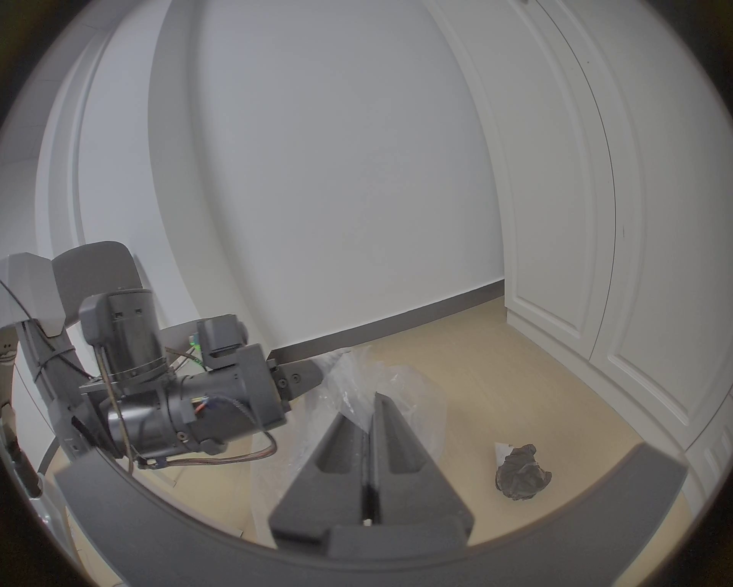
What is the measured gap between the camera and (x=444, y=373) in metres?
0.617

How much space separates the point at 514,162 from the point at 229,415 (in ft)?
2.536

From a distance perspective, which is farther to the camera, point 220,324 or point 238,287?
point 238,287

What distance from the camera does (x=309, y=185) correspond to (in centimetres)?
67.1

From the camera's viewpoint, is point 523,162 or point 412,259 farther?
point 412,259

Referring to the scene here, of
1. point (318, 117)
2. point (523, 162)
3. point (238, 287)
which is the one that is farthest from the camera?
point (238, 287)

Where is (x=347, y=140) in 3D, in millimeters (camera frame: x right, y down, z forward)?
(-70, -582, 625)

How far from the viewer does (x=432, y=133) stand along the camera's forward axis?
2.086 feet

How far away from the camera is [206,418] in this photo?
8.9cm

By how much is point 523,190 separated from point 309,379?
2.274 ft

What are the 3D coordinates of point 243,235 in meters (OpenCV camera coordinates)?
(-0.499, -0.239, 0.703)

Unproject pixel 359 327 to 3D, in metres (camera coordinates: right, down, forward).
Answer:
(-0.029, 0.152, 0.897)

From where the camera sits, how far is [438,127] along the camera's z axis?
0.625 metres

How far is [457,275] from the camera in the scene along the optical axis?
864mm

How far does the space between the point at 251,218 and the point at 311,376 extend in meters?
0.773

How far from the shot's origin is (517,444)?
31.9 cm

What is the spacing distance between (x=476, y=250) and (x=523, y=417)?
70.1cm

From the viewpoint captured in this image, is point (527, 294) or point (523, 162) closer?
point (523, 162)

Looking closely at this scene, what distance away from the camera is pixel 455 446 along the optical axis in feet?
1.251

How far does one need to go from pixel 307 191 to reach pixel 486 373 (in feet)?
2.953

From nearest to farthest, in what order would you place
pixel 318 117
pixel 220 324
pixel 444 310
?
1. pixel 220 324
2. pixel 318 117
3. pixel 444 310

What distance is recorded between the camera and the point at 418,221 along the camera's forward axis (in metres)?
0.761

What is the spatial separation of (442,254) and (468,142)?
1.688 ft
